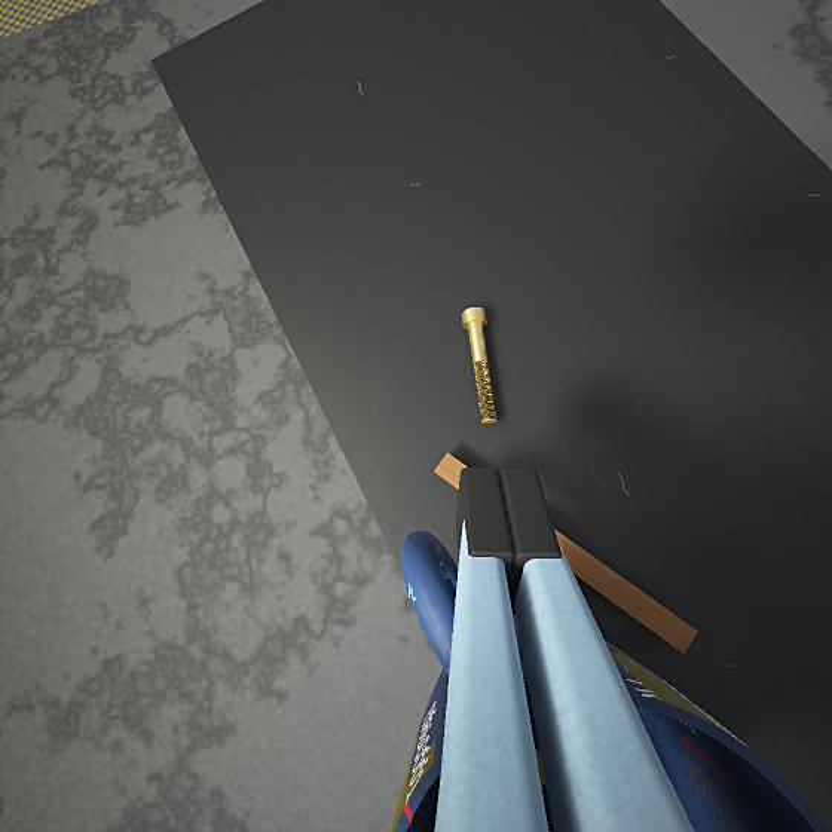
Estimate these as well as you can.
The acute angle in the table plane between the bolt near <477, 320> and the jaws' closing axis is 83 degrees.
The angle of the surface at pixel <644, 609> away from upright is 89 degrees.
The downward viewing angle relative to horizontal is 76 degrees.
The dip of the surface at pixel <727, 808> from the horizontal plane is 87 degrees.
